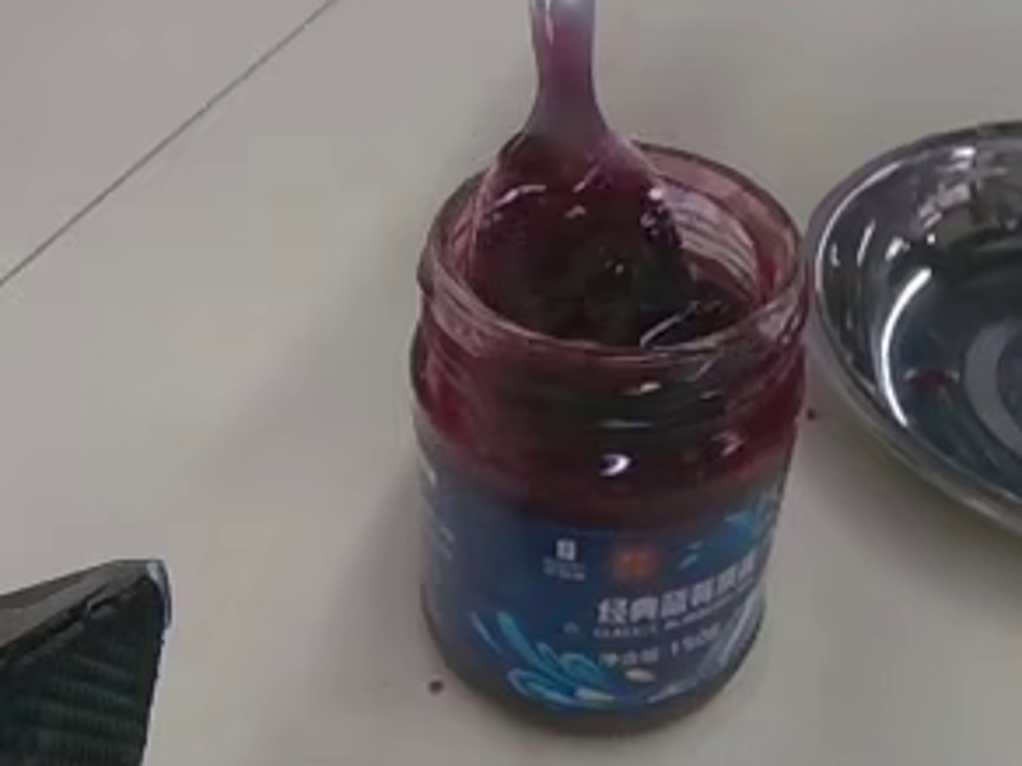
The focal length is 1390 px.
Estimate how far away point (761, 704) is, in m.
0.236
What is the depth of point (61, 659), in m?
0.082
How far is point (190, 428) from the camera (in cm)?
28.5
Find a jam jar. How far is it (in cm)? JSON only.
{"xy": [603, 431], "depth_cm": 18.5}
